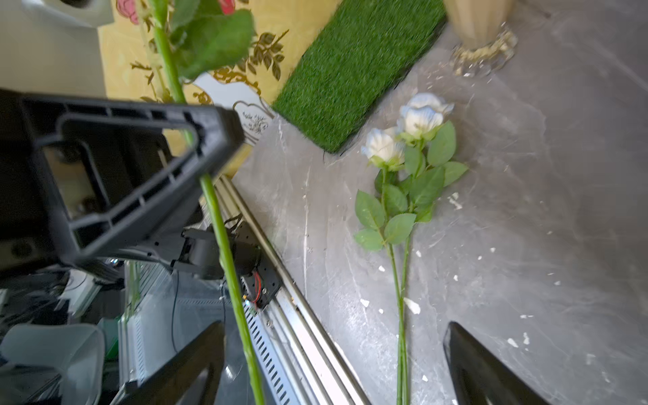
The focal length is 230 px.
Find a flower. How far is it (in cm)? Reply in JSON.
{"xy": [383, 151], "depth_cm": 36.3}
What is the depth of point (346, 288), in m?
0.369
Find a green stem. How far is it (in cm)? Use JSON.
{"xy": [206, 178], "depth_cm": 10.3}
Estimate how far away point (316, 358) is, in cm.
35.5
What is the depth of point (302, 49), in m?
0.648
